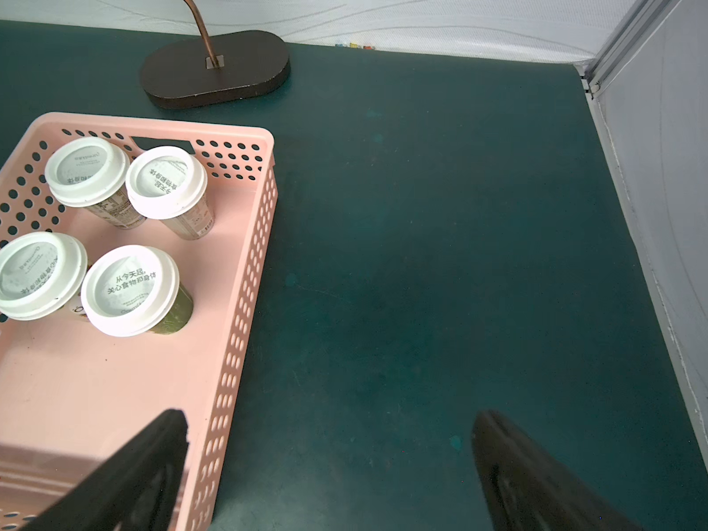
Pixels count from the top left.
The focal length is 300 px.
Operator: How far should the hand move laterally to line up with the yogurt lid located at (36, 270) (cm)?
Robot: left: 25.2
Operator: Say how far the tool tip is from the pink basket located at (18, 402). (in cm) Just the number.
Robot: 34.9
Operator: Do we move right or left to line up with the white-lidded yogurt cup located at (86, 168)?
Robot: left
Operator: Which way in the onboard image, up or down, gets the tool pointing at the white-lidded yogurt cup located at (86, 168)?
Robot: up
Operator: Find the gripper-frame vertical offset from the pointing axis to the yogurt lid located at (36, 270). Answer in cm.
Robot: down: 3.5
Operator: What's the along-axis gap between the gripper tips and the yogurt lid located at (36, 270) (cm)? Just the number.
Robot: 16.2
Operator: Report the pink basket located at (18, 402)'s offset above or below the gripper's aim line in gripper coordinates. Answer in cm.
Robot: down: 14.9
